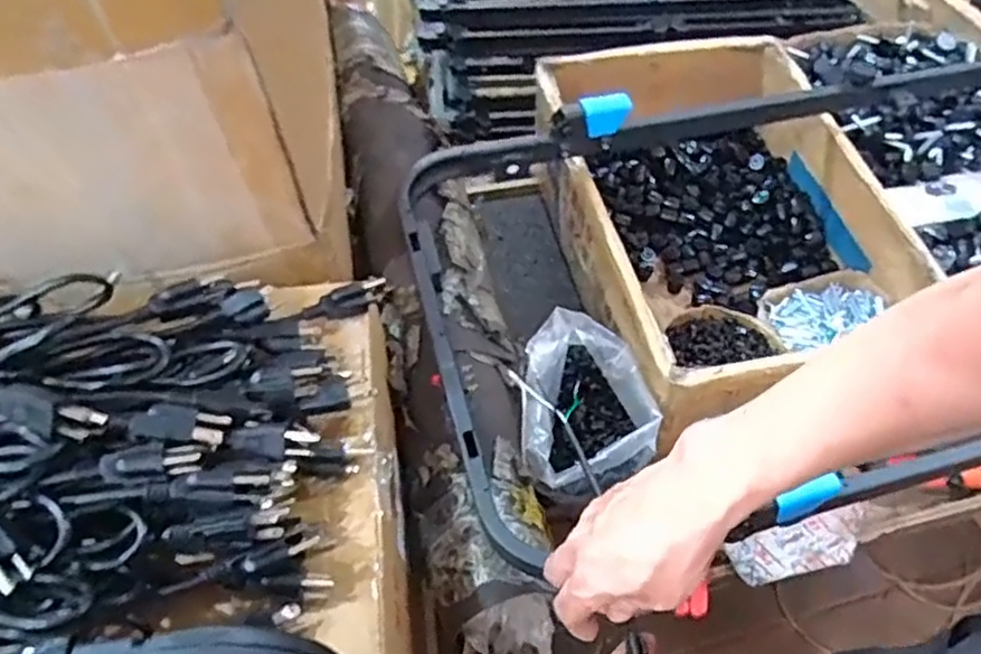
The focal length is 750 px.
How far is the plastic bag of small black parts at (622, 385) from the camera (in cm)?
75.4
